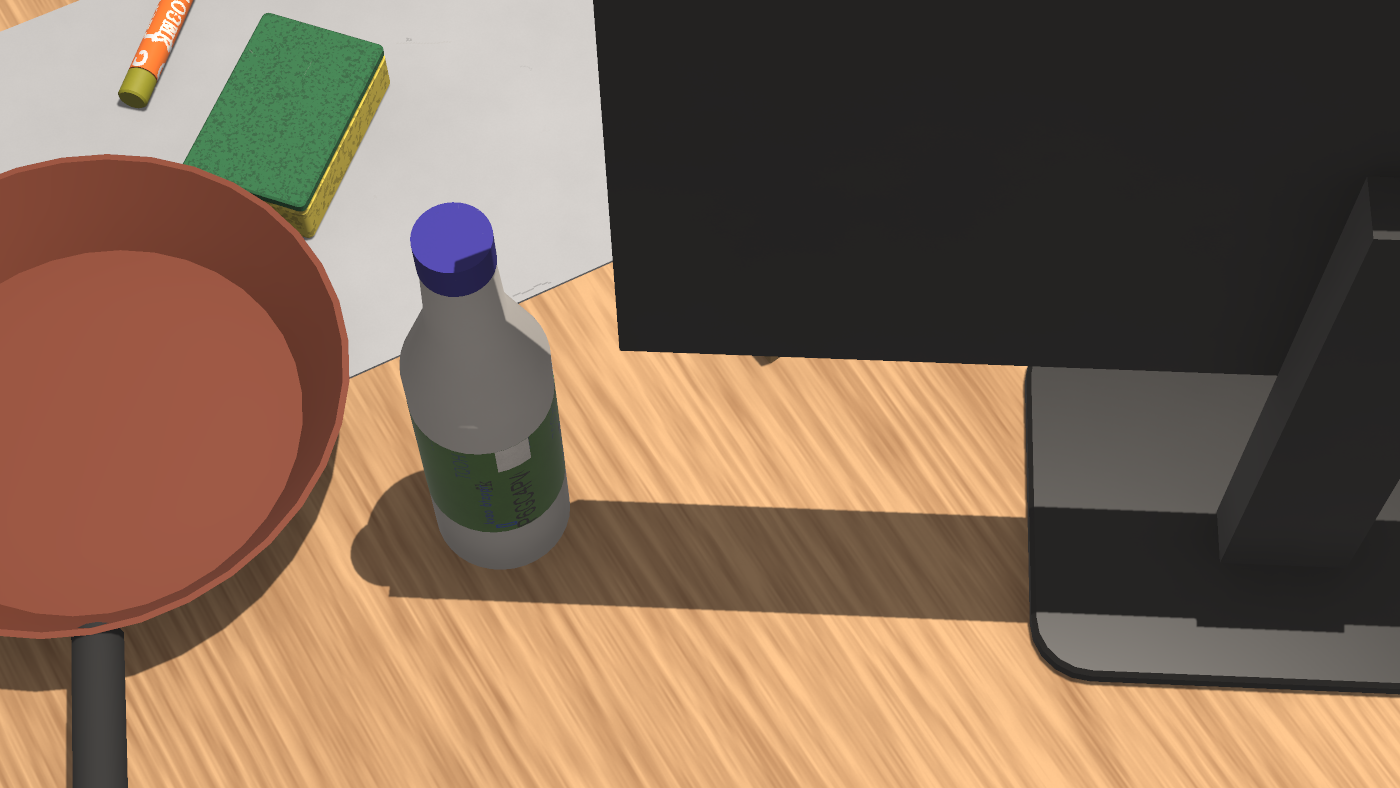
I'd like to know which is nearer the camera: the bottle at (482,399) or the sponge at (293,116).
bottle
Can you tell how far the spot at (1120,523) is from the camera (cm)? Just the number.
103.3
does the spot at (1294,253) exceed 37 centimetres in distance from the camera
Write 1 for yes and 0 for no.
1
